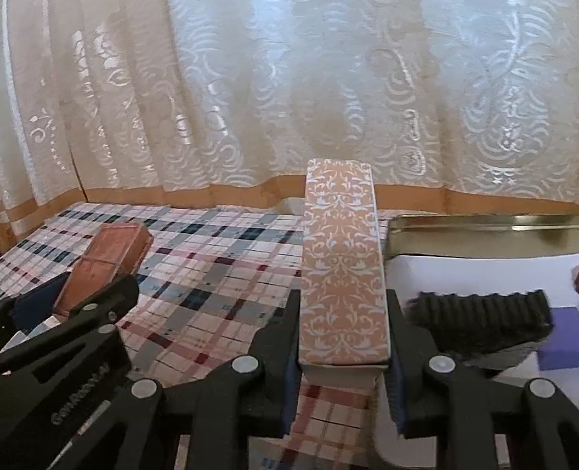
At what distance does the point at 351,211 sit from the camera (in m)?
0.112

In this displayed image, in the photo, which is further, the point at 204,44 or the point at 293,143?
the point at 293,143

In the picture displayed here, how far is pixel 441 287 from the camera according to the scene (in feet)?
0.754

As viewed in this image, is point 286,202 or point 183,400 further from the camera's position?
point 286,202

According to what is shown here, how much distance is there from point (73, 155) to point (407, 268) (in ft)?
1.868

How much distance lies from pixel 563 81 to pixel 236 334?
346mm

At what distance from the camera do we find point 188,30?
298mm

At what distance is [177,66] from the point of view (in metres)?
0.336

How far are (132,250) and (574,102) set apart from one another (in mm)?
369

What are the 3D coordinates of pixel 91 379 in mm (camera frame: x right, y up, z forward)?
(-69, -49, 93)

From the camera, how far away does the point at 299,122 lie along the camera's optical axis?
13.91 inches

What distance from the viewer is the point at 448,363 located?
7.4 centimetres

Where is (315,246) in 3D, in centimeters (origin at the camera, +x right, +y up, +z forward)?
(0.8, -0.4, 10.6)

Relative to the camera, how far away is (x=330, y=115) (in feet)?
1.073

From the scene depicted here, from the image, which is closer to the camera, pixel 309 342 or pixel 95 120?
pixel 309 342

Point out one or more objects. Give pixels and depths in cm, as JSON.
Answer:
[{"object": "gold tin", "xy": [527, 225], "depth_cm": 22.6}, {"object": "long patterned box", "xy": [341, 263], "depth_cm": 10.2}]

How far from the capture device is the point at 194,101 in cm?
35.3

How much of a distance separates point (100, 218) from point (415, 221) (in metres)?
0.460
